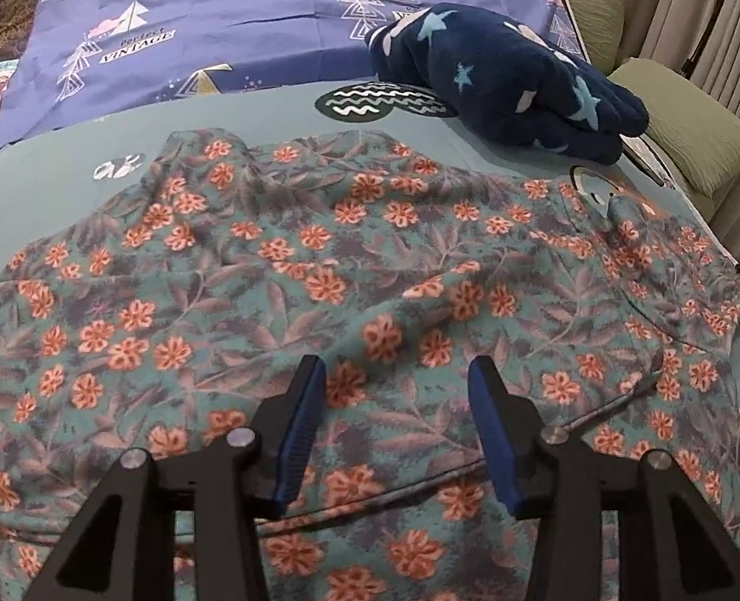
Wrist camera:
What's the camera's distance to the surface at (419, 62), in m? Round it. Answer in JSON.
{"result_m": 0.35}
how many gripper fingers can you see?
Two gripper fingers are visible.
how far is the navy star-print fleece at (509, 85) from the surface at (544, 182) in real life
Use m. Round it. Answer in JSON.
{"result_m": 0.09}
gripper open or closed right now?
It's open, with a clear gap between the two fingers.
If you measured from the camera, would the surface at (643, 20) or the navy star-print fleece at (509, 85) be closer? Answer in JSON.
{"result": "navy star-print fleece at (509, 85)"}
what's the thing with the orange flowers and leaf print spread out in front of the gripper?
It's a piece of floral fabric, probably a garment, laid out on the bed.
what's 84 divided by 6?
14
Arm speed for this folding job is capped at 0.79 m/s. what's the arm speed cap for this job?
The arm speed is capped at 0.79 m/s.
